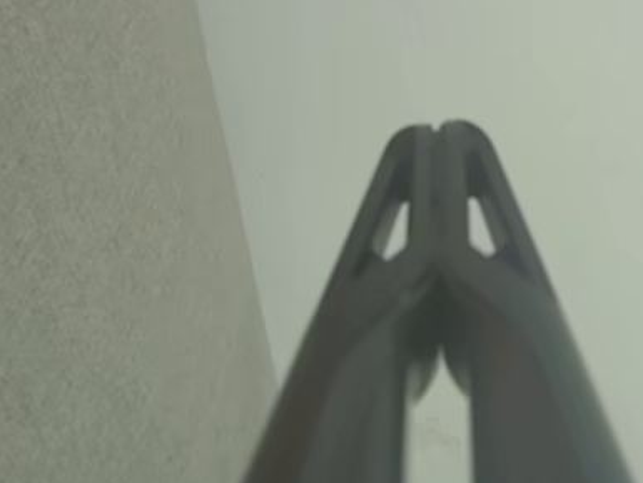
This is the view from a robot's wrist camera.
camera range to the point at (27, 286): 27.2 centimeters.
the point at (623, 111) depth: 65.4 centimeters.
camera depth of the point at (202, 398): 43.2 centimeters.
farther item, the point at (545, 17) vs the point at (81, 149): The point at (545, 17).
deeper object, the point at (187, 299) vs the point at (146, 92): The point at (187, 299).
